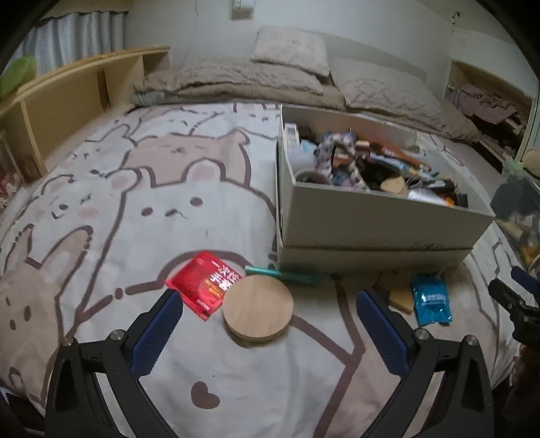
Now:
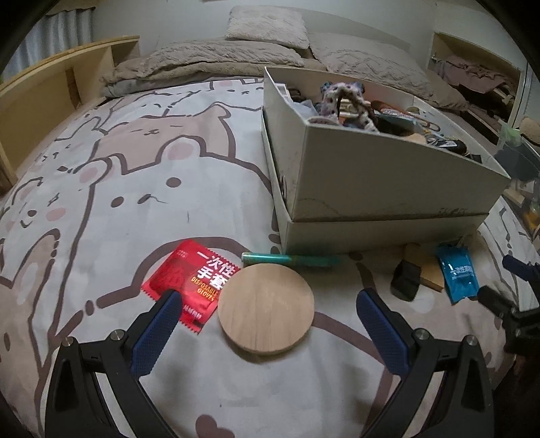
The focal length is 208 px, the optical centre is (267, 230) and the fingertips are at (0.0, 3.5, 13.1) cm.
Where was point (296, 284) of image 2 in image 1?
[282, 293]
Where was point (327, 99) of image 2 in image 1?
[324, 149]
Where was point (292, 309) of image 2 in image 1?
[276, 310]
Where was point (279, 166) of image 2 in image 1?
[281, 201]
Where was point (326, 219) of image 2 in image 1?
[313, 247]
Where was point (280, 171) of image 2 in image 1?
[281, 206]
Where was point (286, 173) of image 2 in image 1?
[283, 209]
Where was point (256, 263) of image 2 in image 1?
[255, 274]
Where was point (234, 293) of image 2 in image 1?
[235, 294]
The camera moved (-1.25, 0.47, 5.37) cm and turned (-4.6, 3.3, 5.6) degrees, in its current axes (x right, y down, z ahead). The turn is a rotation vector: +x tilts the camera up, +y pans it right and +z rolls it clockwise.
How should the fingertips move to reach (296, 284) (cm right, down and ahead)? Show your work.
In image 1: (282, 293)
Lens distortion: small
Corrected for the turn = (282, 293) rotated by (4.6, -3.3, -5.6) degrees = (275, 274)
Shift in x = 275 - 296 = -21 px
Pixels from centre = 275 - 267 = 8 px
Depth = (focal length × move right - pixels from centre × move ahead) / shift = (208 × (-1.25) - 8 × 5.37) / (-21) = (-260 - 42.96) / (-21) = -302.96 / (-21) = 14.4 cm
Right of the camera = (x - centre x) × depth / focal length = (296 - 267) × 14.4 / 208 = 2.0 cm
Down from the camera = (y - centre y) × depth / focal length = (284 - 230) × 14.4 / 208 = 3.7 cm
From the fingertips = (right, down, depth) - fingertips = (2.0, 3.7, 14.4) - (0.0, 3.5, 13.1) = (2.0, 0.2, 1.3) cm
Between the fingers? maybe
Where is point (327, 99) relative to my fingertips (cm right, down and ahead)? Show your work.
In image 1: (324, 149)
Lens distortion: too large to triangulate
Depth by eye ≈ 15.3 cm
Right of the camera ≈ 5.4 cm
Down from the camera ≈ -11.7 cm
From the fingertips = (right, down, depth) - fingertips = (5.4, -11.7, 15.3) - (0.0, 3.5, 13.1) = (5.4, -15.2, 2.2) cm
Between the fingers? no
